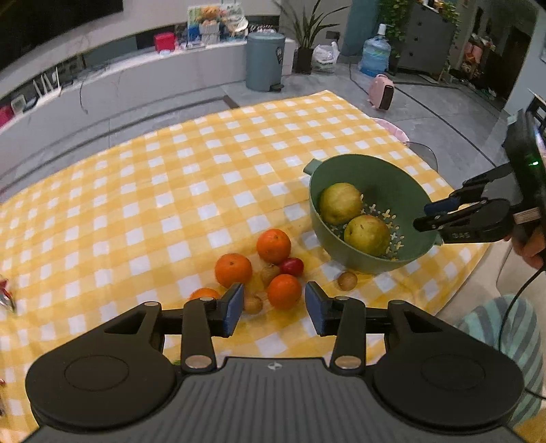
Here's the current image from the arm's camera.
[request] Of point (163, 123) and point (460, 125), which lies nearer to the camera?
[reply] Point (163, 123).
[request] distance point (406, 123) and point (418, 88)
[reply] 1.17m.
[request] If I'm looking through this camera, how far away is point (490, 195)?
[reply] 0.19m.
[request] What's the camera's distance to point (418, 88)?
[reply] 2.10m.
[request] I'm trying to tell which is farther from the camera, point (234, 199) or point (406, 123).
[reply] Point (406, 123).
